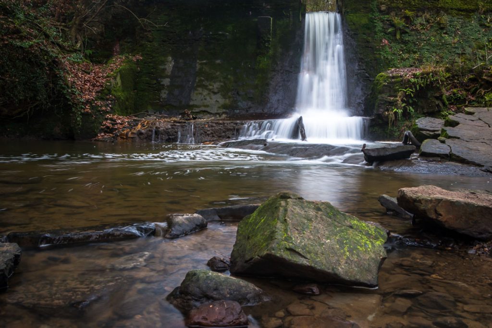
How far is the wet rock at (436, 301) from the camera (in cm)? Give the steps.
Endpoints: (416, 299), (455, 302)
Real size ~ 23.8 cm
Size in the image = sqrt((455 - 416)**2 + (302 - 299)**2) = 39 px
Focal length ~ 360 px
Distance from the camera = focal length * real size / size in the image = 360 * 23.8 / 39 = 219.7 cm
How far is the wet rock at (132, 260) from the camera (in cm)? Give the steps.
Endpoints: (108, 265), (149, 255)
Real size ~ 32.0 cm
Size in the image = sqrt((149 - 108)**2 + (265 - 255)**2) = 42 px
Distance from the camera = focal length * real size / size in the image = 360 * 32.0 / 42 = 274.3 cm
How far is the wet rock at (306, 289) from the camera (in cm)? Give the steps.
Endpoints: (292, 289), (319, 289)
Real size ~ 16.9 cm
Size in the image = 319 - 292 = 27 px
Distance from the camera = focal length * real size / size in the image = 360 * 16.9 / 27 = 225.3 cm
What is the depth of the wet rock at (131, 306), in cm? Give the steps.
Endpoints: (115, 315), (149, 302)
Real size ~ 21.0 cm
Size in the image = sqrt((149 - 115)**2 + (315 - 302)**2) = 36 px
Distance from the camera = focal length * real size / size in the image = 360 * 21.0 / 36 = 210.0 cm
